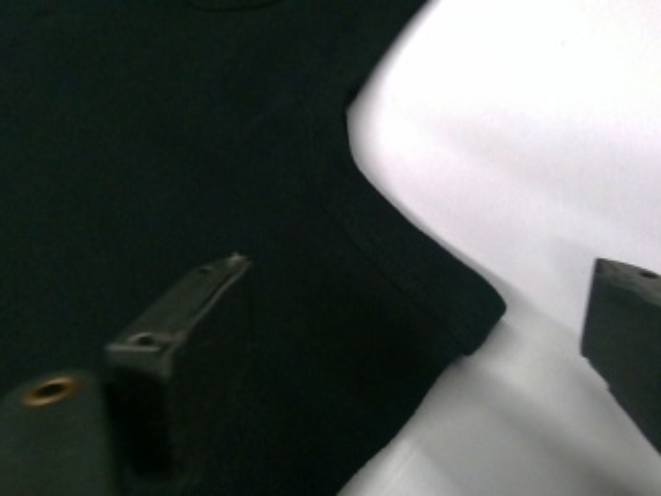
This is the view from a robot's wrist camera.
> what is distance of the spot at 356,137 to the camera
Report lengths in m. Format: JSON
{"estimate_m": 0.158}
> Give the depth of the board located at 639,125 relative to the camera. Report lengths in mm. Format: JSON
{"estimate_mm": 127}
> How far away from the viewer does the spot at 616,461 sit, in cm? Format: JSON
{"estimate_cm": 9.3}
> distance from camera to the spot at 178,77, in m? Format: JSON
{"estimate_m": 0.200}
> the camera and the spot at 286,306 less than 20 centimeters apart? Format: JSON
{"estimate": true}
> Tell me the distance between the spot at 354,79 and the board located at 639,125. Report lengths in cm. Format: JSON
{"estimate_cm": 9.7}
